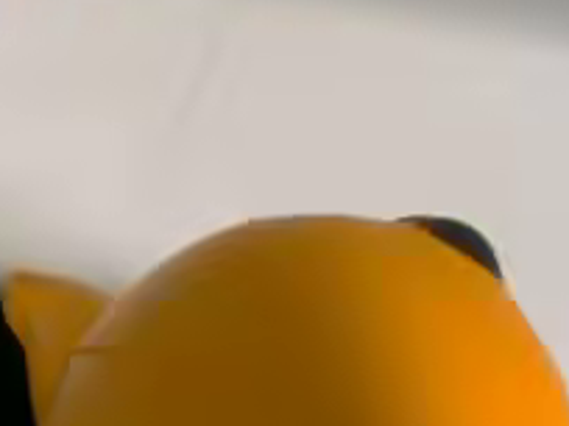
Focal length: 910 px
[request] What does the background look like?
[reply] A plain, pale off-white surface.
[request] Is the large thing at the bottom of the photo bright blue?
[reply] No, it's orange.
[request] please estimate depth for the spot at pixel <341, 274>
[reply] 0.077 metres
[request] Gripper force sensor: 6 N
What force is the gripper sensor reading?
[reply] 6 N
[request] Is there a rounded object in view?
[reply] Yes, there is.
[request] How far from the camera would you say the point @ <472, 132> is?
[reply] 0.282 metres
